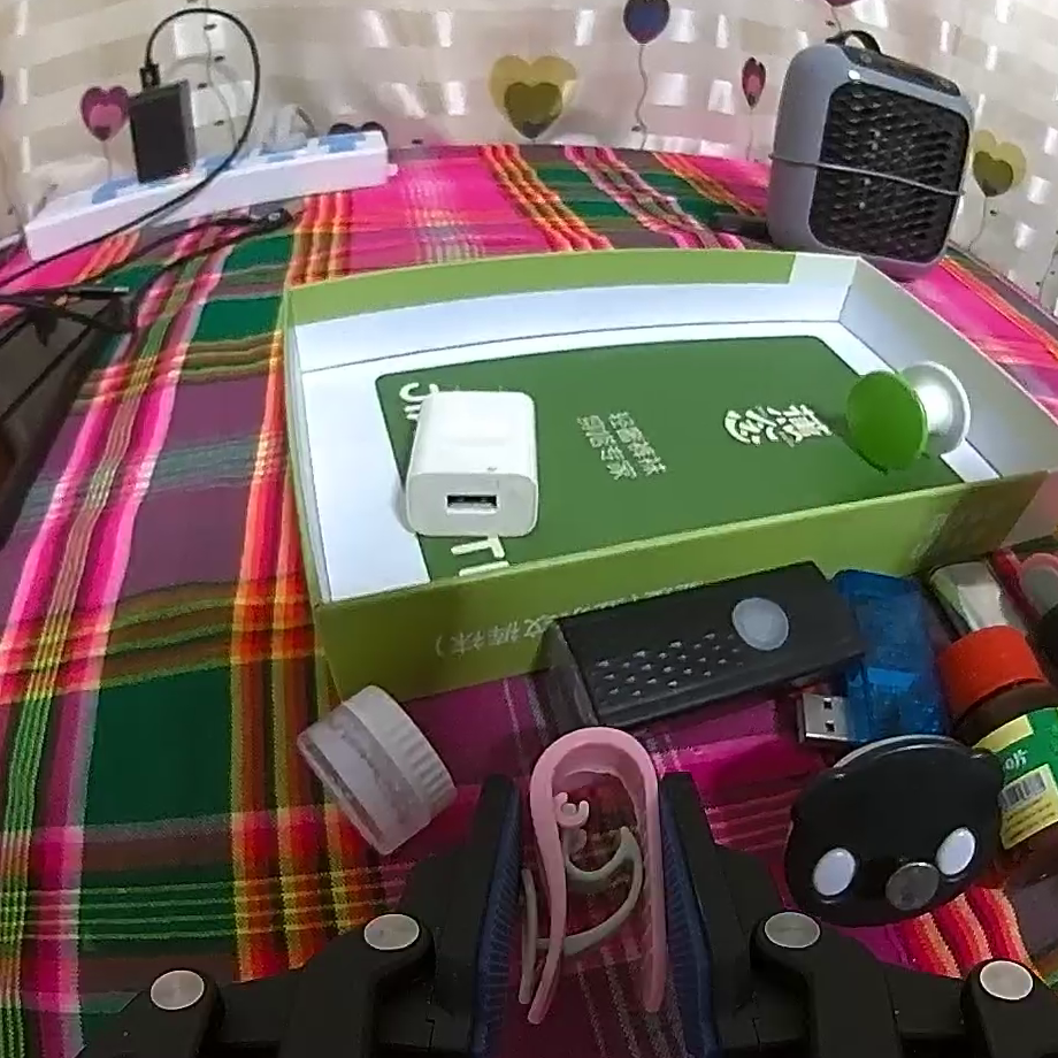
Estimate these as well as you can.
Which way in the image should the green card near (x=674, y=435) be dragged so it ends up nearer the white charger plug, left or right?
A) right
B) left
B)
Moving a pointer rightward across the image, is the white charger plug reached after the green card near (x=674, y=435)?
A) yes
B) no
B)
